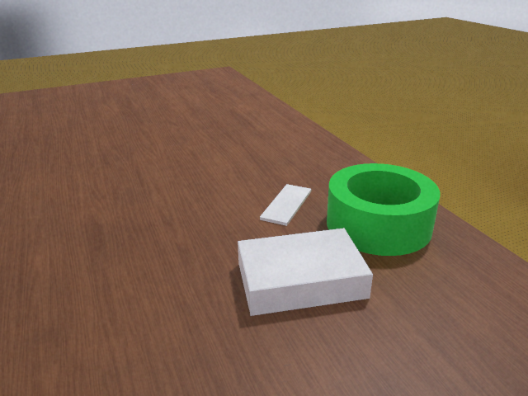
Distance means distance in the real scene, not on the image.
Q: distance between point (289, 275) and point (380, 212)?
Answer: 115 mm
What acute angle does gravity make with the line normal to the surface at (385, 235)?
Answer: 90 degrees
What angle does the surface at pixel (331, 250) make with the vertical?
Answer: 90 degrees
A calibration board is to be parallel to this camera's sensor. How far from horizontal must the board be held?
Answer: 60 degrees
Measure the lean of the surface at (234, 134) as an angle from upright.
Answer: 90 degrees
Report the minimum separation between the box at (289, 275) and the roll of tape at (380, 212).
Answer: 10 mm
